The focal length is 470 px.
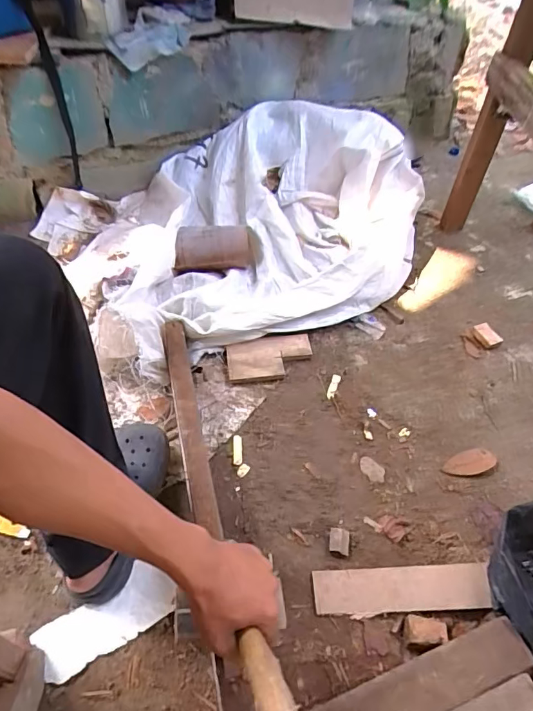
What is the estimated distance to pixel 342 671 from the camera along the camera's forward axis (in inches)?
24.76

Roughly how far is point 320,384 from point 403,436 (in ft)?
0.624

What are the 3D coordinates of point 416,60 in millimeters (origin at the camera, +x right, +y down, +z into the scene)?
(487, -959, 1522)

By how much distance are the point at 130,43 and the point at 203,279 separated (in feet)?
2.029

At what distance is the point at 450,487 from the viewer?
797 millimetres

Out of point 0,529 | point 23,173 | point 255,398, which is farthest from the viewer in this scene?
point 23,173

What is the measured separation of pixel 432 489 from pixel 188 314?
582mm

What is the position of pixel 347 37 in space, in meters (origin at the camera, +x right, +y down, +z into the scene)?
(0.241, -0.948, 1.396)

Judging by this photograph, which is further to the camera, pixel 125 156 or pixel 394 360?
pixel 125 156

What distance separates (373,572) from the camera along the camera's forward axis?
0.708 m

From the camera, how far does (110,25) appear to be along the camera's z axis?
1.166 metres

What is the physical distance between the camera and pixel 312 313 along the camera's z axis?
3.326ft

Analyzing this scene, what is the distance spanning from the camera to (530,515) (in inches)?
27.58

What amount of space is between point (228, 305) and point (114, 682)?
66.8cm

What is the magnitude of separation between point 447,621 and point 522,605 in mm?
108

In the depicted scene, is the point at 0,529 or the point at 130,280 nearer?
the point at 0,529

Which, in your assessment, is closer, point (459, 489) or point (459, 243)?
point (459, 489)

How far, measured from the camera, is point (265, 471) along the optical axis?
0.819 meters

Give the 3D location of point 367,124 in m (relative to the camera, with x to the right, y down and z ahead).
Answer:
(0.257, -0.585, 1.186)

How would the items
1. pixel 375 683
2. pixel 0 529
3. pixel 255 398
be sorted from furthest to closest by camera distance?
pixel 255 398 > pixel 0 529 > pixel 375 683

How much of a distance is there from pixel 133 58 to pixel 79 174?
1.052 ft

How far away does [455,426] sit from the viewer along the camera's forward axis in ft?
2.882

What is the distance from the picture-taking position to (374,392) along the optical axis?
3.056 feet
